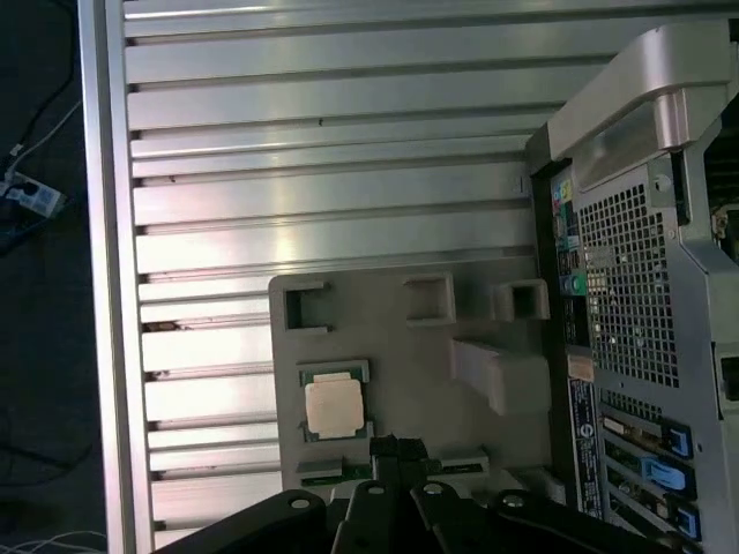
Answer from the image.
Q: How much distance separates the camera from the spot at column 301, row 434?
A: Close to 0.348 m.
Q: How much distance separates the camera from the spot at column 183, row 282?
A: Close to 0.370 m.
Q: How much distance separates the camera from the spot at column 597, row 36?
A: Close to 0.384 m.
